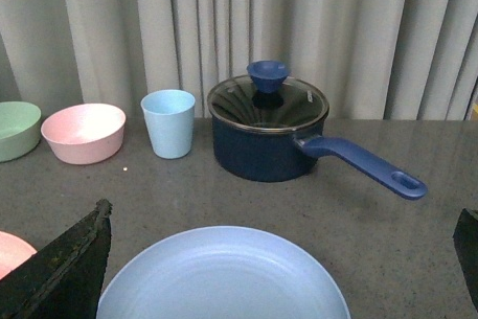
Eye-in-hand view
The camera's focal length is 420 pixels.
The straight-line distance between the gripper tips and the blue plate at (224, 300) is 0.34 meters.
